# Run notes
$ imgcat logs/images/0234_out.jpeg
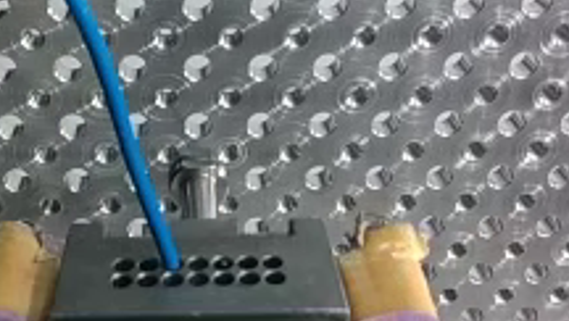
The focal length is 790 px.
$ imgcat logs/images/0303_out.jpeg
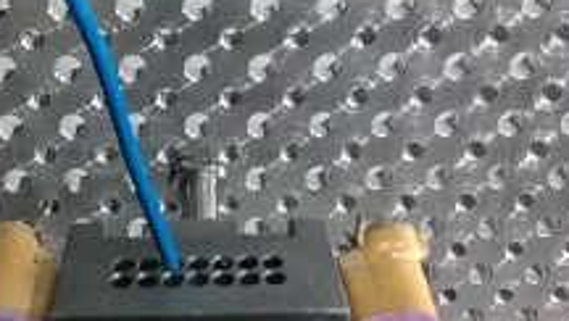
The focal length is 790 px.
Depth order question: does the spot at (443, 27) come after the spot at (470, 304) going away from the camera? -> No.
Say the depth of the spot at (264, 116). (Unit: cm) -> About 26 centimetres.
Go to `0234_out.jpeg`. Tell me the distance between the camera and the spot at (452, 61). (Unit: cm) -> About 25 centimetres.
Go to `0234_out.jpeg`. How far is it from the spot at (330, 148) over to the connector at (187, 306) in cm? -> About 16 centimetres.
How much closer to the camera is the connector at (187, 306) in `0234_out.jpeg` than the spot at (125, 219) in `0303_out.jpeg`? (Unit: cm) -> 16 centimetres.
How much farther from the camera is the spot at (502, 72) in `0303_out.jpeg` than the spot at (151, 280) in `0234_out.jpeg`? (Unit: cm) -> 15 centimetres.
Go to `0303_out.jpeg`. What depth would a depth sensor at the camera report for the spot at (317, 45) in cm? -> About 25 centimetres.
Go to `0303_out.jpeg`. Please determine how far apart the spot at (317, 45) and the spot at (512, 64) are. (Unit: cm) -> About 6 centimetres.
